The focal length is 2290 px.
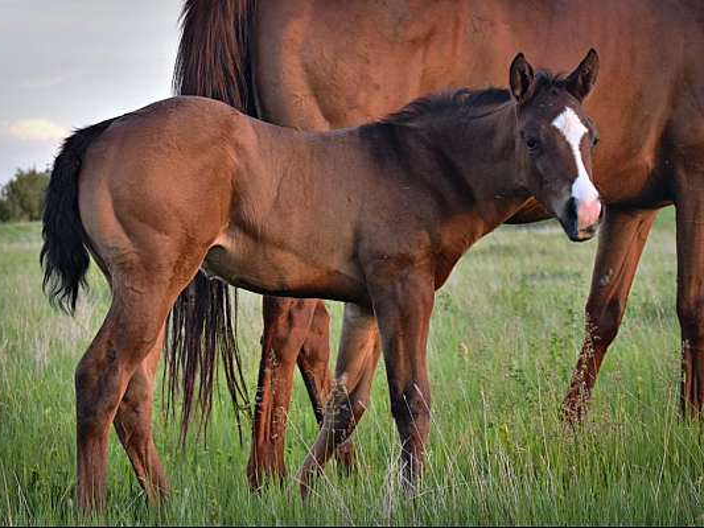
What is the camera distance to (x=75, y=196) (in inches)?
366

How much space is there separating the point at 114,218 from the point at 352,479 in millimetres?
2036

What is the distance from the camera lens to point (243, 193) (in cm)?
959

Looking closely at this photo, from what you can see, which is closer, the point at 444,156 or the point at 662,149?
the point at 444,156

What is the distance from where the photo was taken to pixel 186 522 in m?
8.68

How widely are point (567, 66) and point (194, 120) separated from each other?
3.93m

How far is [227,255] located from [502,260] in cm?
2261

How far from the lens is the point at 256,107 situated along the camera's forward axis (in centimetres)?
1222

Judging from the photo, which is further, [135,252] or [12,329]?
[12,329]

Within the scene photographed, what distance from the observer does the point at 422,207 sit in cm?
1014

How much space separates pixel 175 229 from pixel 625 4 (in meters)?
5.11

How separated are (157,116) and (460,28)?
335 centimetres

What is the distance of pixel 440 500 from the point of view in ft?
29.3

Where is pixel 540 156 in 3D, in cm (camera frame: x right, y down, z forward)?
(79, -45, 954)

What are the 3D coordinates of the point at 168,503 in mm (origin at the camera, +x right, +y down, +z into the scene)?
(-755, 986, 9410)

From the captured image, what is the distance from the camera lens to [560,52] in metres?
12.9

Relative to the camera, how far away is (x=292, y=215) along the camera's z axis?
32.2 ft

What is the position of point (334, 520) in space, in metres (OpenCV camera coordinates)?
(-0.07, 0.98, 8.70)

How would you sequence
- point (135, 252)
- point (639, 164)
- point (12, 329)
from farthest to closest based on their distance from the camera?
point (12, 329), point (639, 164), point (135, 252)

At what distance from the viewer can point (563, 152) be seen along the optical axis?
9340 millimetres

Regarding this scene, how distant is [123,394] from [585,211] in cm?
205

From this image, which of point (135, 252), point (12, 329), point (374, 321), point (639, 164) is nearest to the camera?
point (135, 252)

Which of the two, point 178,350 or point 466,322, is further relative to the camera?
point 466,322
